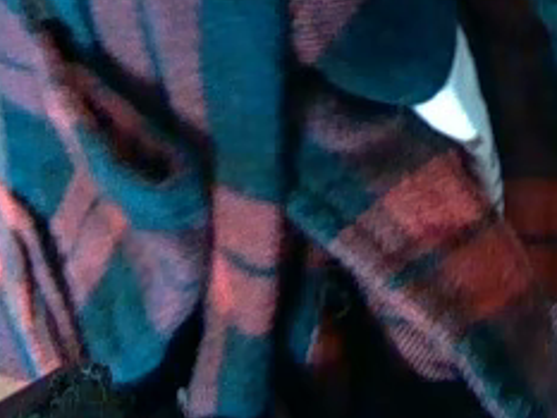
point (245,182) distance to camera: 134 mm
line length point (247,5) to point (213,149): 25 mm
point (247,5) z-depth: 125 mm
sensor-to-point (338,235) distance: 130 mm
